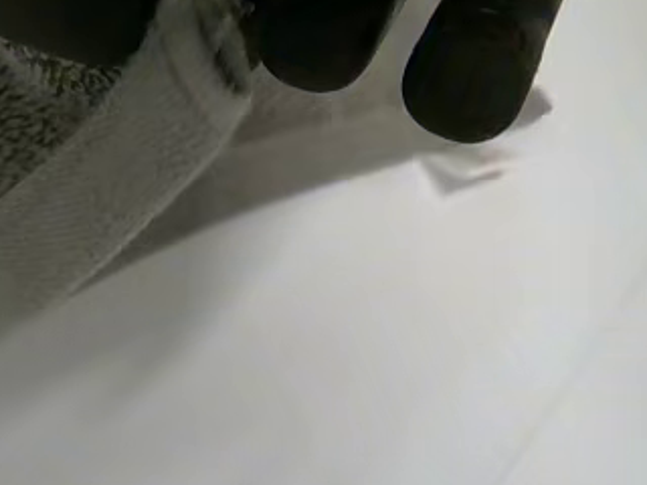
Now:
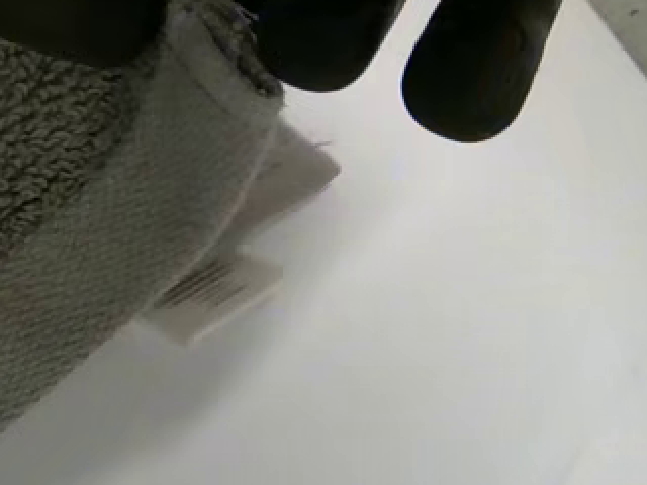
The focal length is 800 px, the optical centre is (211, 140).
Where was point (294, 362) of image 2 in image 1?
[470, 180]
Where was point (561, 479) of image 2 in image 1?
[635, 288]
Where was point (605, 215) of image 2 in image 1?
out of view
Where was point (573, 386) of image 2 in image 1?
[644, 228]
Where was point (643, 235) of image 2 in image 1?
out of view
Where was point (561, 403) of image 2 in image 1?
[636, 238]
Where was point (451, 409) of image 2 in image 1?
[566, 228]
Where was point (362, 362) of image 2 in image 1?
[511, 188]
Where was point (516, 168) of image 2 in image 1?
[608, 64]
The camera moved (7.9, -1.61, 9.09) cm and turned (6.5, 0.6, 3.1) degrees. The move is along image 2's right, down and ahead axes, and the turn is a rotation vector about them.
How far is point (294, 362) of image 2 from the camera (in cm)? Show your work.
In image 1: (470, 180)
Lens distortion: small
With the camera's turn undone = (470, 180) rotated by (-6.5, -0.6, -3.1) degrees = (468, 258)
Parallax in x = 468 - 294 = 174 px
Pixels from centre = 468 - 211 = 257 px
Depth = (focal length * move right - pixels from centre * move ahead) / parallax = (800 * 7.9 - 257 * 9.09) / 174 = (6320 - 2336.13) / 174 = 3983.87 / 174 = 22.9 cm
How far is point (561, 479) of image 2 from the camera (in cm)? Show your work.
In image 1: (635, 288)
Lens distortion: small
With the camera's turn undone = (635, 288) rotated by (-6.5, -0.6, -3.1) degrees = (645, 359)
Parallax in y = 359 - 479 = -120 px
Pixels from centre = 359 - 140 = 219 px
Depth = (focal length * move down - pixels from centre * move ahead) / parallax = (800 * (-1.61) - 219 * 9.09) / (-120) = (-1288 - 1990.71) / (-120) = -3278.71 / (-120) = 27.3 cm
